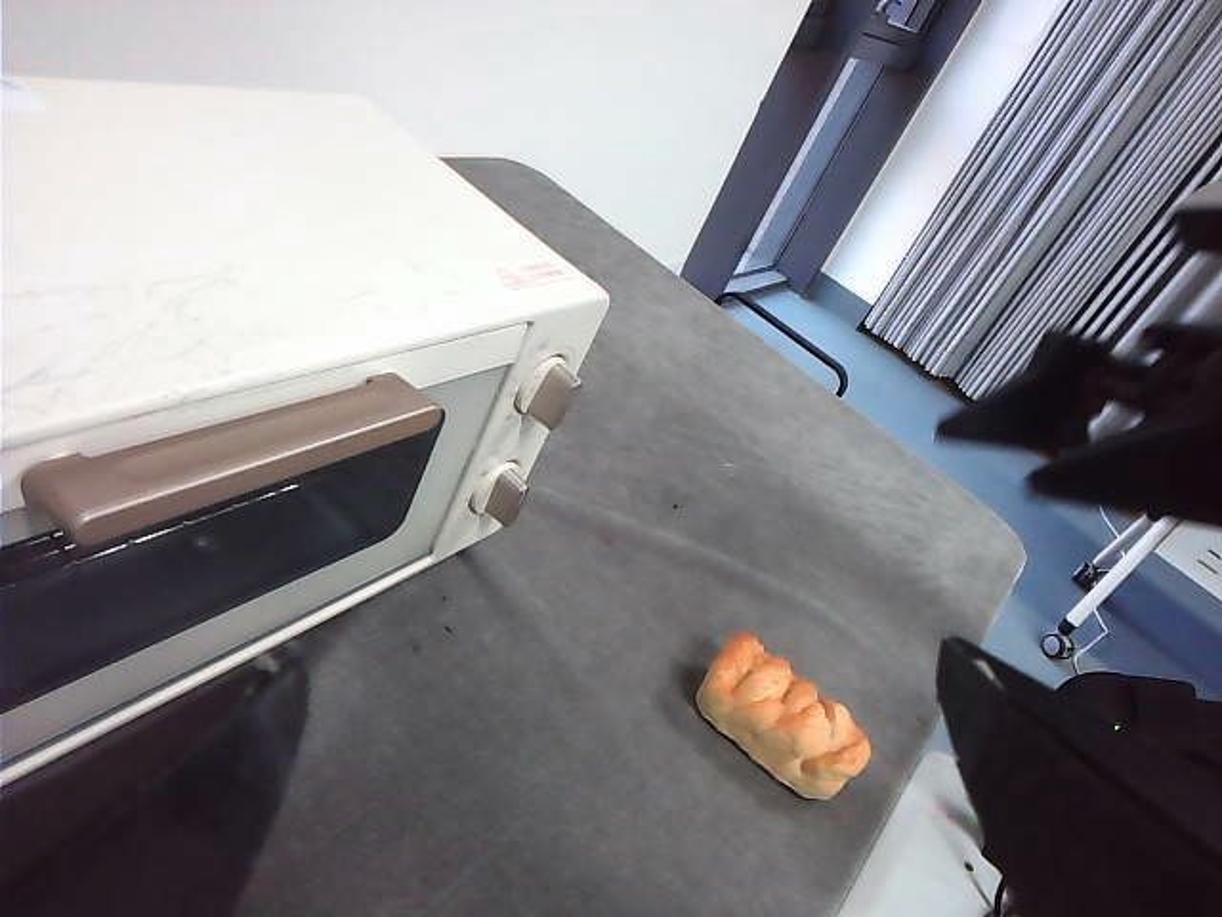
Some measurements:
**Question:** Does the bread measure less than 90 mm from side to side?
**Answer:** Yes

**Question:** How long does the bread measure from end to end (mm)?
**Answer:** 104 mm

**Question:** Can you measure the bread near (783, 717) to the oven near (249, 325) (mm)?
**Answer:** 365 mm

